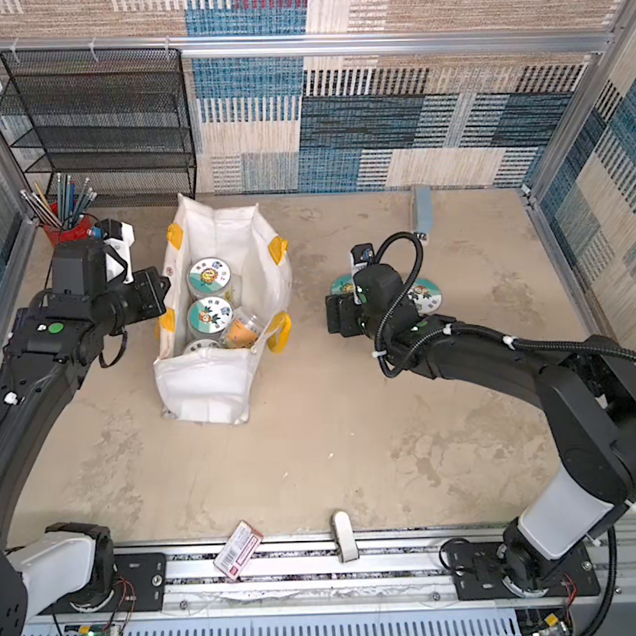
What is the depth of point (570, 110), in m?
1.07
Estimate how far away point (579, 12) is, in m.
0.94
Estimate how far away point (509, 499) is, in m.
0.82
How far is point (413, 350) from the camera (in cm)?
66.7
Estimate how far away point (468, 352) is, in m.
0.61
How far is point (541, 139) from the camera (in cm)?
116.6
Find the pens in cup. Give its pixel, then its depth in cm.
(71, 206), 106.6 cm
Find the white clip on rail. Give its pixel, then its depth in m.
(345, 535), 0.760 m
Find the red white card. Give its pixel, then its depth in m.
(237, 551), 0.768 m
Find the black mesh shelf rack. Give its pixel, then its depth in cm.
(61, 111), 109.0 cm
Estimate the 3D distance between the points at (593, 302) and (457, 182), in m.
0.39
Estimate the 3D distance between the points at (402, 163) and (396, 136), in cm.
8.6
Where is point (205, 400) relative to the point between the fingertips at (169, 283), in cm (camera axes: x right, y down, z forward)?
4.8, 20.1, 7.4
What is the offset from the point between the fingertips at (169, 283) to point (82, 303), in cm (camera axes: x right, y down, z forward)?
-6.1, 0.8, -21.1
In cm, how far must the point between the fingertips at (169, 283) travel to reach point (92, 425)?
30.3
